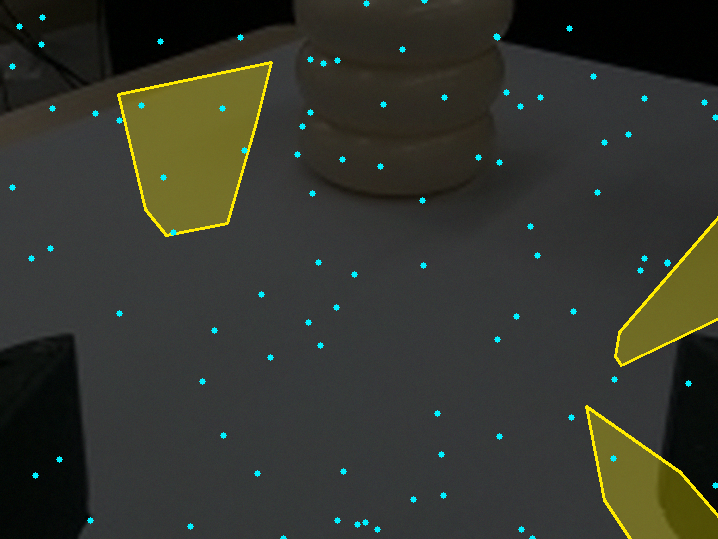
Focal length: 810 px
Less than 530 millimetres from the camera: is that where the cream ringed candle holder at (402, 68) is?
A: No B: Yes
B
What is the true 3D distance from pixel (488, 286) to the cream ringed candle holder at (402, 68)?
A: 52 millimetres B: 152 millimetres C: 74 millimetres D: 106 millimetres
D
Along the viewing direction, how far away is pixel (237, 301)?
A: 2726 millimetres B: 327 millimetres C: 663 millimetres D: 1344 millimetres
B
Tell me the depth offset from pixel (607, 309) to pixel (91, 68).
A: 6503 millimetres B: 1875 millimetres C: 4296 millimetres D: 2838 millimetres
B
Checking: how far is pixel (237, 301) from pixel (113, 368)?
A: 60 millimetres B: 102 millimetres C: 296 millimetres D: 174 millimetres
A
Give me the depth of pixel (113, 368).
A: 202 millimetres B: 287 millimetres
B
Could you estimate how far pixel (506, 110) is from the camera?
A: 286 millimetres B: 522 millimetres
B
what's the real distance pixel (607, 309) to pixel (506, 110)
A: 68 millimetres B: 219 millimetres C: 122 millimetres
B
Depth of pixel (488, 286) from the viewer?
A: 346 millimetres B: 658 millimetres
A
